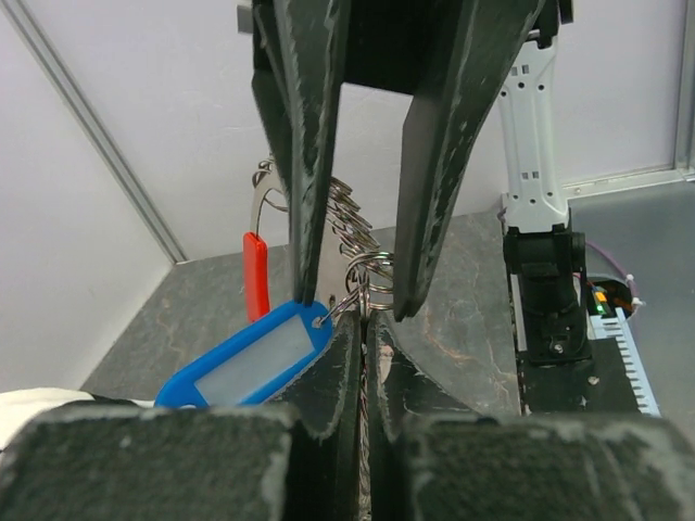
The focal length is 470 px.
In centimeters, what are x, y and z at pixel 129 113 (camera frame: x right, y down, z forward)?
(-41.0, -27.8, 90.4)

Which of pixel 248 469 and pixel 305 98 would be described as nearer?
pixel 248 469

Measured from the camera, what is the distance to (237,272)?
37.06 inches

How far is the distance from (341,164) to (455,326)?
1.299 feet

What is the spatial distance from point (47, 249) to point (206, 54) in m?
0.43

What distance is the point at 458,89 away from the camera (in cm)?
9.9

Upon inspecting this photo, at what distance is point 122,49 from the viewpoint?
0.83m

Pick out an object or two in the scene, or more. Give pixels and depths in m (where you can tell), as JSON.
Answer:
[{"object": "blue key tag", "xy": [247, 358]}, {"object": "keyring", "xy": [359, 244]}, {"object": "red tag", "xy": [255, 274], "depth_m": 0.216}]

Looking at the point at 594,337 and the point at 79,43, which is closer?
the point at 594,337

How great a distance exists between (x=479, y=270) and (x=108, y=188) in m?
0.73

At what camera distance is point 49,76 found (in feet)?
2.82

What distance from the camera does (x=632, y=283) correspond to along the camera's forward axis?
0.59 meters

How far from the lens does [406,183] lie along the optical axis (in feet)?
0.41

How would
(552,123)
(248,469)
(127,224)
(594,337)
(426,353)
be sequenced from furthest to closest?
(127,224) > (426,353) > (594,337) > (552,123) > (248,469)

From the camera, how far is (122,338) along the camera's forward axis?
0.89 meters

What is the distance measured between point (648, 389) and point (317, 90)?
52.0 cm

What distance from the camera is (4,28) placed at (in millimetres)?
797

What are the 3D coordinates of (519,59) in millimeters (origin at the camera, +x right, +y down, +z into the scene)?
(157, -184, 420)
